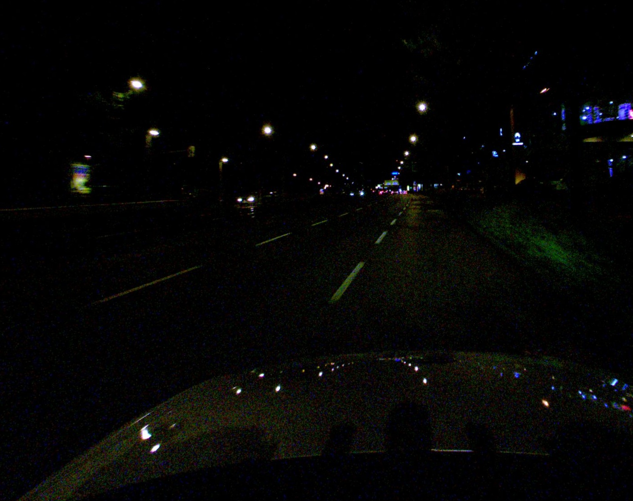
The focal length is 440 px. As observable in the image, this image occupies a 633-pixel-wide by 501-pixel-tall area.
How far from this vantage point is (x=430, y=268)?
7.96 meters

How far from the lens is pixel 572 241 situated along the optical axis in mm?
7049

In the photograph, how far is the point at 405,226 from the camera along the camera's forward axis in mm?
16341

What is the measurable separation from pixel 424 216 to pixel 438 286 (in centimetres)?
1520

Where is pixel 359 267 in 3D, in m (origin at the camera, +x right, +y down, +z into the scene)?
(0.84, 0.32, 8.52)

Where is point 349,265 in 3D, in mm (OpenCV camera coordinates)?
(662, 299, 8639)

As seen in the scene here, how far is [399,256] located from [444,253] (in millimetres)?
1046

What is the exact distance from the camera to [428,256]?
9190 mm

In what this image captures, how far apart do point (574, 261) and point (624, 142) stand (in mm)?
47603

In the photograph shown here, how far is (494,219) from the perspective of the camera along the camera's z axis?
490 inches

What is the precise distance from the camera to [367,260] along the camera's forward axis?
917 centimetres

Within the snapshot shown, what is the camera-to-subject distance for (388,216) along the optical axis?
21569 millimetres

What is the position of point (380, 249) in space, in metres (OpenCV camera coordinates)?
(1.55, -0.01, 10.75)

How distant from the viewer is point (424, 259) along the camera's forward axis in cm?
882

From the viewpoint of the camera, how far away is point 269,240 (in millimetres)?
13271
